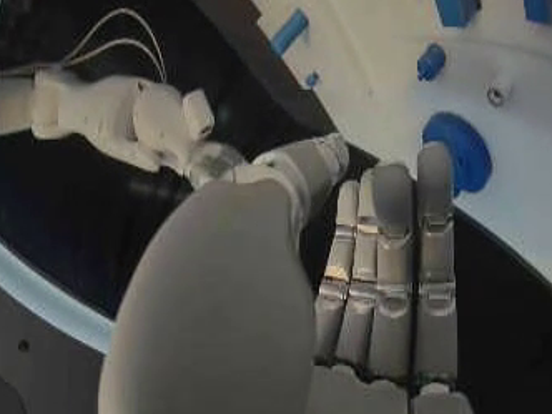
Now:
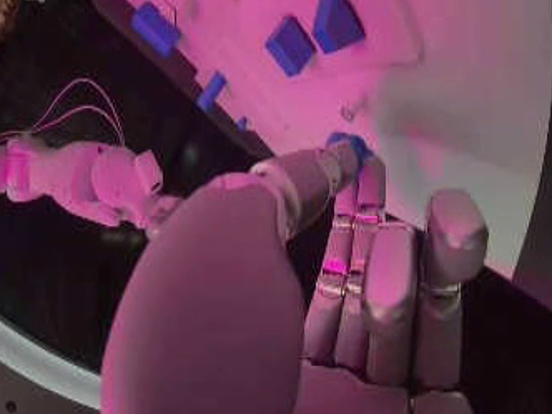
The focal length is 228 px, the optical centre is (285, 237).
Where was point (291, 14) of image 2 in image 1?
out of view
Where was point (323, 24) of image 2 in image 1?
out of view
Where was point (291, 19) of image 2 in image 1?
out of view
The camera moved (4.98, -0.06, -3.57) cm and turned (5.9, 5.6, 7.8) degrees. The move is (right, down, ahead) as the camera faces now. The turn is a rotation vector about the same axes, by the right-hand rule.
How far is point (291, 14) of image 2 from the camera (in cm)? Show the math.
Same point in image 1: out of view, so can't triangulate
Estimated depth ≈ 9.7 cm
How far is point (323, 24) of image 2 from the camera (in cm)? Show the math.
Same point in image 1: out of view, so can't triangulate
Estimated depth ≈ 7.1 cm
